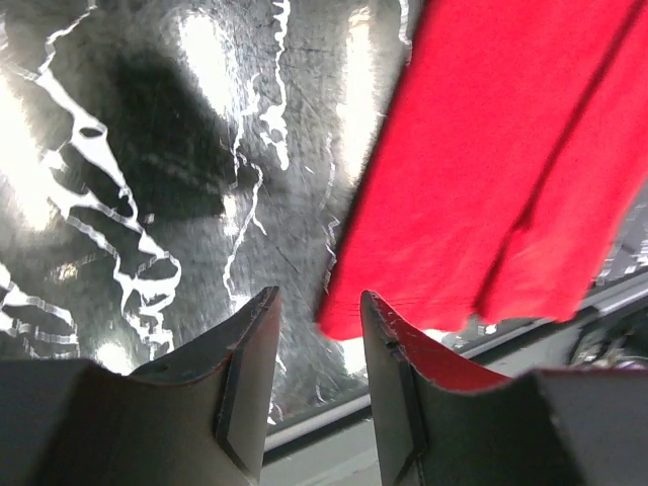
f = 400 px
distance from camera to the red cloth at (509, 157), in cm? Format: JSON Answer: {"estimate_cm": 23}
